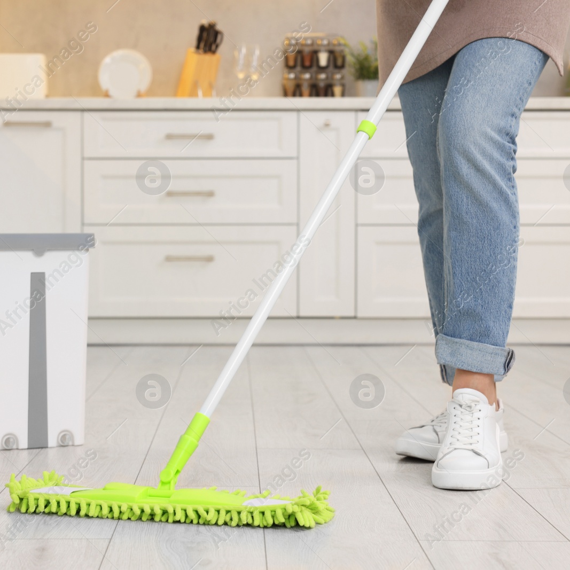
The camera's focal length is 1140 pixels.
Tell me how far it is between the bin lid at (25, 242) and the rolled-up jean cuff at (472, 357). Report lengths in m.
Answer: approximately 0.76 metres
